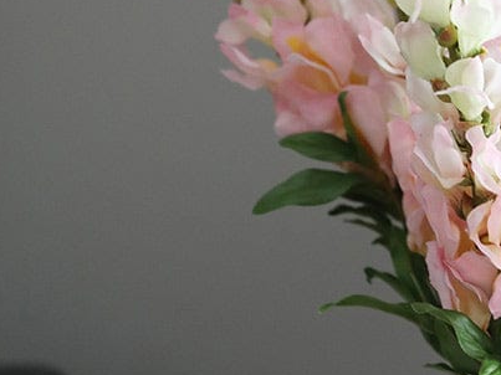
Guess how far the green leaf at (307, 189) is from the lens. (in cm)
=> roughly 119.2 cm
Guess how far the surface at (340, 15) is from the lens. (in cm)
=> roughly 120.1 cm
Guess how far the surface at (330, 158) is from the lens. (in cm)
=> roughly 119.8 cm
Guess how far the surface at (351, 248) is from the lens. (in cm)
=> roughly 151.5 cm
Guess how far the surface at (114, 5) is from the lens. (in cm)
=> roughly 158.8 cm
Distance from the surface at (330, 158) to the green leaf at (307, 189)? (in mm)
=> roughly 21 mm
